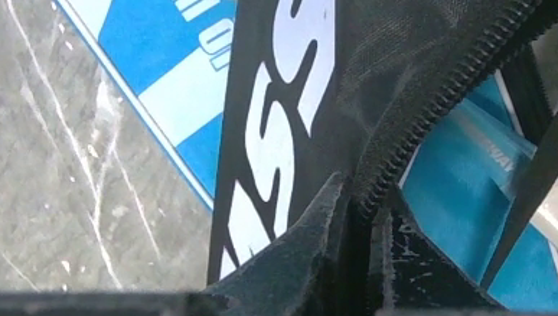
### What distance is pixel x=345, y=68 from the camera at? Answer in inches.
around 5.6 in

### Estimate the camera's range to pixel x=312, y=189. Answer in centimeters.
around 16.7 cm

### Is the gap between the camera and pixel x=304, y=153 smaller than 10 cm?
no

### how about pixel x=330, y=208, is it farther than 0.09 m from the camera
yes

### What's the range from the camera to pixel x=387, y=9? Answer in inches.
around 5.1 in

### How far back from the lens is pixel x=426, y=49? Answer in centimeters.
around 11.8 cm

